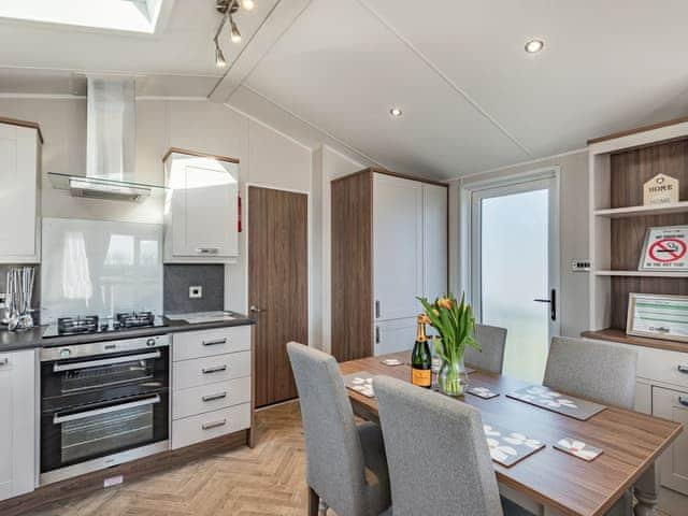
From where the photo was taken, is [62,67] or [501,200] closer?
[62,67]

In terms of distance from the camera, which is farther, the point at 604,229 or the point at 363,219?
the point at 363,219

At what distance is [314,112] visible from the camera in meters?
3.23

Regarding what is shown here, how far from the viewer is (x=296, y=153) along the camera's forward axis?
3797mm

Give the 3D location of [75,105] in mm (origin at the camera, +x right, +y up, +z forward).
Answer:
(-1947, 1104, 2713)

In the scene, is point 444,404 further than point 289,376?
No

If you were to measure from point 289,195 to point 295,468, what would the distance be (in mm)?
2385

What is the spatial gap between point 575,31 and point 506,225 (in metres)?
1.81

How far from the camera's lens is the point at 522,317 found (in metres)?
3.32

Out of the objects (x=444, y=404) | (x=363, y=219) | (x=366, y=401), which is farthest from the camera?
(x=363, y=219)

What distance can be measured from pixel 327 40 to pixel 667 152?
2.33 m

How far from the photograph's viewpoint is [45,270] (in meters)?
2.54

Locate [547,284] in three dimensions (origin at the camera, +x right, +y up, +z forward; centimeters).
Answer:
(170, -22, 312)

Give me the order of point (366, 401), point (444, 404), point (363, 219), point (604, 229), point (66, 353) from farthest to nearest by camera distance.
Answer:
1. point (363, 219)
2. point (604, 229)
3. point (66, 353)
4. point (366, 401)
5. point (444, 404)

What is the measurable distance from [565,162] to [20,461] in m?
4.06

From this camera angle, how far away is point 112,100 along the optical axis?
2.61 metres

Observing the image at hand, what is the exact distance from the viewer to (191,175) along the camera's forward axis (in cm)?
280

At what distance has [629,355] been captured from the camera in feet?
5.52

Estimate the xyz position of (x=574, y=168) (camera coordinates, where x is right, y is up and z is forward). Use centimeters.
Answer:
(181, 70, 293)

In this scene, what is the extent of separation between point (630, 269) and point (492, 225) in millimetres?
1196

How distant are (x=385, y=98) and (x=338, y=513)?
8.50 feet

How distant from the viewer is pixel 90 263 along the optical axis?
8.91 feet

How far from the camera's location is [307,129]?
353 centimetres
